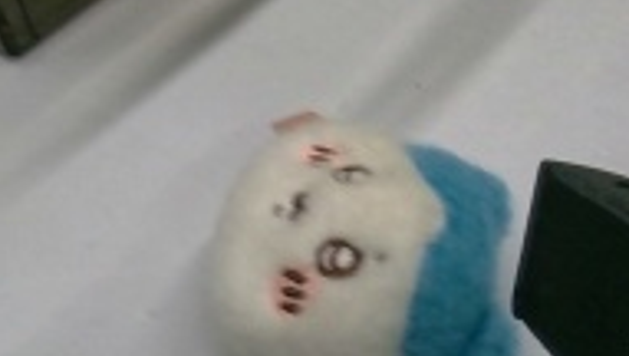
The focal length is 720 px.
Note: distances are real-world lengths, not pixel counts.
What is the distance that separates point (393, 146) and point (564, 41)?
0.093m

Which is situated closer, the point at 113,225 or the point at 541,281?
the point at 541,281

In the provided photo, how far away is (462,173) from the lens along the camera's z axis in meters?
0.138

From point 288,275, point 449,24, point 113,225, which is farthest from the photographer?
point 449,24

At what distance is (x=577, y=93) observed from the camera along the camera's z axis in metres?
0.195

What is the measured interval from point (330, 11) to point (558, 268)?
141 mm

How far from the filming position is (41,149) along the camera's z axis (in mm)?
190

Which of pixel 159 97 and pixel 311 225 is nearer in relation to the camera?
pixel 311 225

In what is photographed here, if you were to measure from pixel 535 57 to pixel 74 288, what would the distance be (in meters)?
0.135

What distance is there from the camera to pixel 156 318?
0.152 m

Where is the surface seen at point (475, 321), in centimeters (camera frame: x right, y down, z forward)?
(2.7, 2.5, 12.5)

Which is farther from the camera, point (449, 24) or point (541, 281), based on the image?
point (449, 24)

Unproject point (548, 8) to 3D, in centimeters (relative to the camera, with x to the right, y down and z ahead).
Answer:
(6.5, -4.7, 22.0)

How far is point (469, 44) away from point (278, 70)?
53mm

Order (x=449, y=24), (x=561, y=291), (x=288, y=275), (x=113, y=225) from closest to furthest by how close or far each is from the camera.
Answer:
(x=561, y=291)
(x=288, y=275)
(x=113, y=225)
(x=449, y=24)

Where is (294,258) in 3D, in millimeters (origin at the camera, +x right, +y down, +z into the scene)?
(-4, 14, 123)

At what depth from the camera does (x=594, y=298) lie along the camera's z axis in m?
0.094

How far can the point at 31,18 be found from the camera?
21.6 centimetres

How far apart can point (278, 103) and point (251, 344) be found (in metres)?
0.090

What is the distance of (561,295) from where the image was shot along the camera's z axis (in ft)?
0.328

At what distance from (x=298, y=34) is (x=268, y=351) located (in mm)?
121

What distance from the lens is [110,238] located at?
168 millimetres

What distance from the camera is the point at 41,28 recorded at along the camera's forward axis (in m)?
0.221
